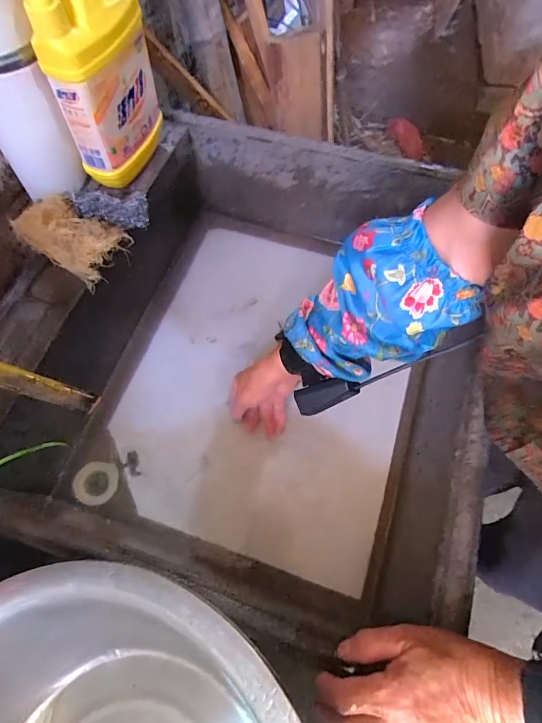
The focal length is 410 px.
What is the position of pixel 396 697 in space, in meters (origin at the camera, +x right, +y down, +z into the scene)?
(0.089, 0.241, 0.283)

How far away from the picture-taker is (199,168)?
26.40 inches

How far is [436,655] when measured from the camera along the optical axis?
0.973ft

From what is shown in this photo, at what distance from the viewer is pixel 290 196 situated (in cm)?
67.1

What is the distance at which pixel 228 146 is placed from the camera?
0.634 metres

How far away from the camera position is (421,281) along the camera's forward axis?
13.12 inches

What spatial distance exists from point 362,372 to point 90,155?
16.45 inches

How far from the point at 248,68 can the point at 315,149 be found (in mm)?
462

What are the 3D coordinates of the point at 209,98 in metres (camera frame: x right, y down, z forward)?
(-0.120, -0.505, 0.802)

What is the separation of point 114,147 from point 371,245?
352 mm

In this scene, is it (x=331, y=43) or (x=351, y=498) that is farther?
(x=331, y=43)

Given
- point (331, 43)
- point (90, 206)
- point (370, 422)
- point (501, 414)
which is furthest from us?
point (331, 43)

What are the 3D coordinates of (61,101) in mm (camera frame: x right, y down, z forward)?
(-224, -277, 439)

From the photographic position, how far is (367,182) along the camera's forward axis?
0.606m

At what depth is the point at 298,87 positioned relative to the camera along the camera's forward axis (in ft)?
3.078

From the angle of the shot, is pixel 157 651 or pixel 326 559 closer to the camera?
pixel 157 651

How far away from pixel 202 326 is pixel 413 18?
240.3 centimetres

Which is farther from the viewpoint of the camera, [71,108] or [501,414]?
[71,108]

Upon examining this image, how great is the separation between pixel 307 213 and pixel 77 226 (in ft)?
1.188

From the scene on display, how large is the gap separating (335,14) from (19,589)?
3.702 ft

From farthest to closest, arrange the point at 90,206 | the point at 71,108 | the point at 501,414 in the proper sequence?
the point at 90,206 → the point at 71,108 → the point at 501,414

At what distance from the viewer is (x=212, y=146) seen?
640 millimetres

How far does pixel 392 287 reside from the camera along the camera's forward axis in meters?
0.336
